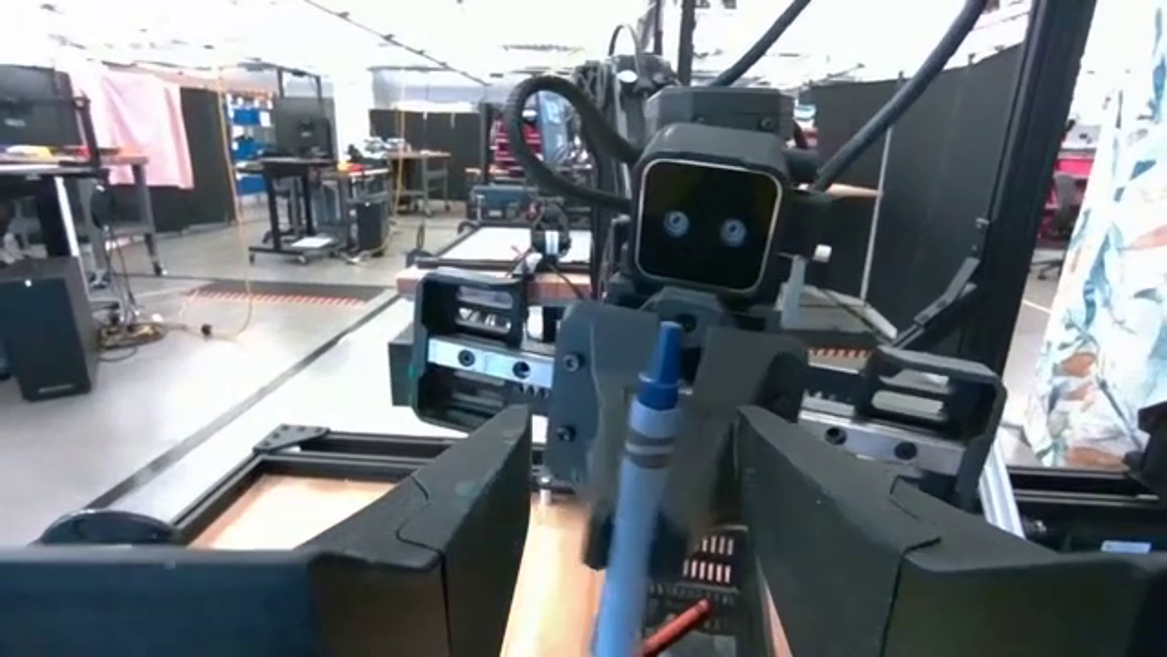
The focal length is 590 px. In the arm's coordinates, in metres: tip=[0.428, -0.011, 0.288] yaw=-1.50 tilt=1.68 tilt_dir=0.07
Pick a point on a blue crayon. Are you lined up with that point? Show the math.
Blue crayon: at (640, 466)
Spot straight below the gripper: (637, 532)
Gap right in the picture ≈ 0.001 m
Gap up in the picture ≈ 0.011 m
Picture right, in the arm's axes = (cos(yaw), sin(yaw)) = (cos(-1.50), sin(-1.50)) = (0.071, -0.997)
Picture up, in the arm's axes = (-sin(yaw), cos(yaw)) = (0.997, 0.071)
Move = gap right * picture right + gap up * picture up = 0.001 * (0.071, -0.997) + 0.011 * (0.997, 0.071) = (0.011, 0.000) m
Goal = tip + move = (0.428, -0.011) + (0.011, 0.000) = (0.439, -0.011) m
Length of the move = sqrt(0.011^2 + 0.000^2) = 0.011 m
Lined up (within 0.02 m)? 0.011 < 0.02, so yes
